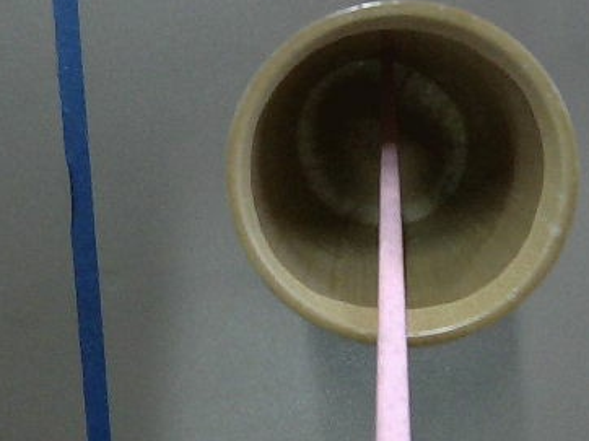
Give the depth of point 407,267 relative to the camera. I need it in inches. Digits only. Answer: 9.2
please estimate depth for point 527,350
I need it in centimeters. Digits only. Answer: 31.1
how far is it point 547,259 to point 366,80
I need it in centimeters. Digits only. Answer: 13.9
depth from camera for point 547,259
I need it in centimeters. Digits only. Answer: 17.4
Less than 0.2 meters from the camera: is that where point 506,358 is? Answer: No.
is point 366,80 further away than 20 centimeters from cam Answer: Yes.
